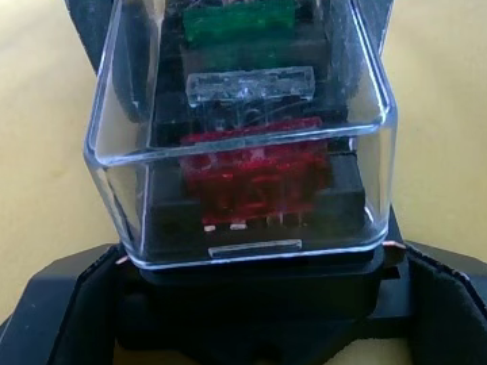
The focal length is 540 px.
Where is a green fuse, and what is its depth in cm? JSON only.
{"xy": [210, 25], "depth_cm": 10.1}
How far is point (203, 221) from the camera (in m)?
0.076
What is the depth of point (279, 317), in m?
0.085
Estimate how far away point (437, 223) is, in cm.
11.2
